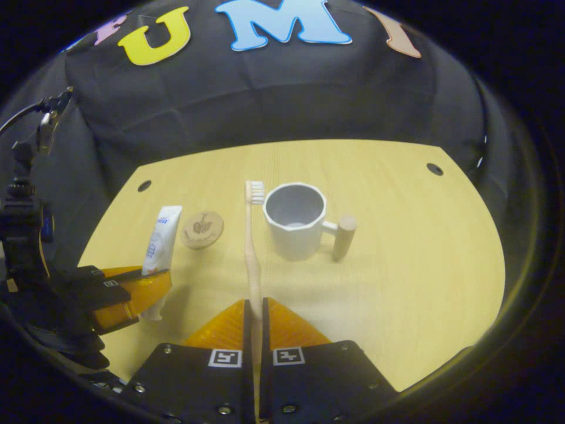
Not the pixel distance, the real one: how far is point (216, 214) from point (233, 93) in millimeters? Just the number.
463

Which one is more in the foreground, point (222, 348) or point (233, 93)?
point (222, 348)

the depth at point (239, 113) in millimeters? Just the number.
547

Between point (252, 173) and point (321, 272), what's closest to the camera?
point (321, 272)

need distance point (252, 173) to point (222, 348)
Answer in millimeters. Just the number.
428

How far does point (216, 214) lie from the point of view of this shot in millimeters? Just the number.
371

